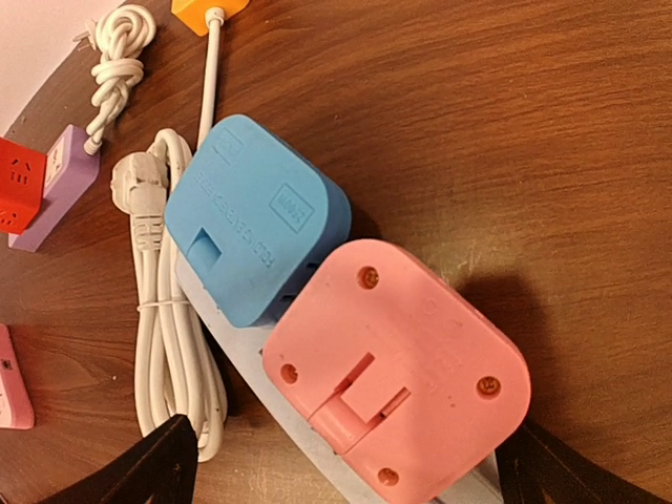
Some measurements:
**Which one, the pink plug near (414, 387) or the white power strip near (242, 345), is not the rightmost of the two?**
the white power strip

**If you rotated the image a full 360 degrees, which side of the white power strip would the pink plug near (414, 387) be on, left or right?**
right

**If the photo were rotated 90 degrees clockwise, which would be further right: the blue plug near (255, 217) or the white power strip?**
the blue plug

